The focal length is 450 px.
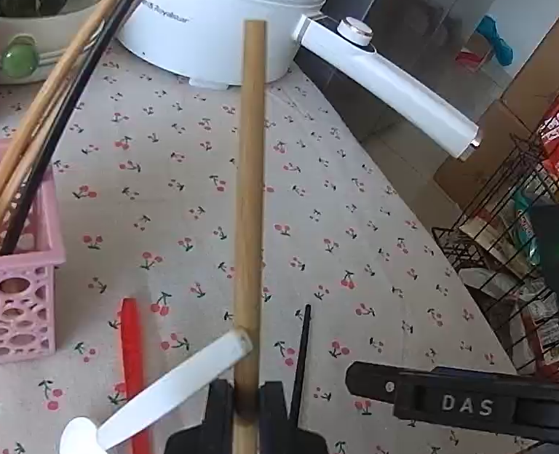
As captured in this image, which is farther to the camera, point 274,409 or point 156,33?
point 156,33

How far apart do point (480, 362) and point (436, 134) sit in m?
0.21

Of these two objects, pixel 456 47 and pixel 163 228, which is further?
pixel 456 47

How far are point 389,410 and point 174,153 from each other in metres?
0.26

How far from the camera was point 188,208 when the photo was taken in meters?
0.34

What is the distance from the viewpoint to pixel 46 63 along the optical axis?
333 millimetres

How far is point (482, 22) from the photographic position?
206.6 centimetres

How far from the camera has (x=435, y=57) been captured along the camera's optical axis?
1.03 metres

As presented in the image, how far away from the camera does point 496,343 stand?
0.37 metres

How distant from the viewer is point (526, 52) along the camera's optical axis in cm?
210.6

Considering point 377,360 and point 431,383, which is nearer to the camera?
point 431,383

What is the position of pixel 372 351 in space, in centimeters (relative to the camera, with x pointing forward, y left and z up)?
(31.3, -6.9, -8.9)

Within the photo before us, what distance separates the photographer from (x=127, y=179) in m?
0.33

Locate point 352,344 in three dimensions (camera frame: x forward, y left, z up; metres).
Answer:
(0.311, -0.053, -0.083)

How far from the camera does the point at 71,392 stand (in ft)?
0.70

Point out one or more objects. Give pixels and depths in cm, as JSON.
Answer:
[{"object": "pale round wooden chopstick", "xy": [250, 204], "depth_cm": 13.6}, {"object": "cherry-print tablecloth", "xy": [338, 233], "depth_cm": 38.4}]

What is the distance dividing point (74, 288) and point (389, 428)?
22.6 centimetres

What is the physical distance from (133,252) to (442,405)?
8.53 inches
